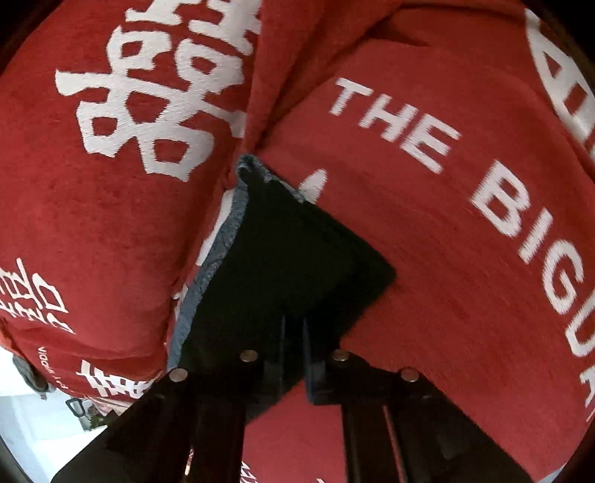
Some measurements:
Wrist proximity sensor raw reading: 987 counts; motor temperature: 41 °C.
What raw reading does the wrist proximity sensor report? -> 987 counts
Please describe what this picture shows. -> A dark two-fingered gripper is positioned over a folded black item with a grey edge, which lies on red fabric printed with white lettering and characters.
What's the straight distance from the spot near (297, 253) over to point (157, 392)? Answer in cm. Just the number. -> 11.4
Tell me: point (121, 277) or the spot near (297, 253), which is nearer the camera? -> spot near (297, 253)
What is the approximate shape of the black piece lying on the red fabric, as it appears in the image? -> Roughly triangular
Which has more distance from the camera: point (441, 247) or point (230, 96)? -> point (230, 96)
